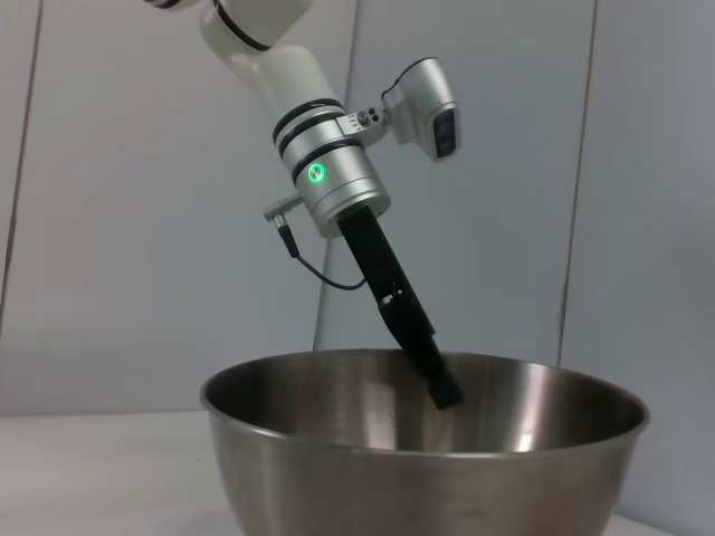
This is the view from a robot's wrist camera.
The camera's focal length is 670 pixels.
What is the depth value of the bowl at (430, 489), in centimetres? Its depth is about 24.9 centimetres.
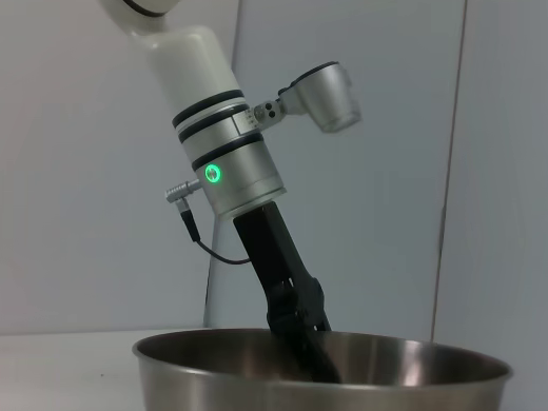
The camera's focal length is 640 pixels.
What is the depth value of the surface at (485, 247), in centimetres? Its depth is about 67.0 centimetres.
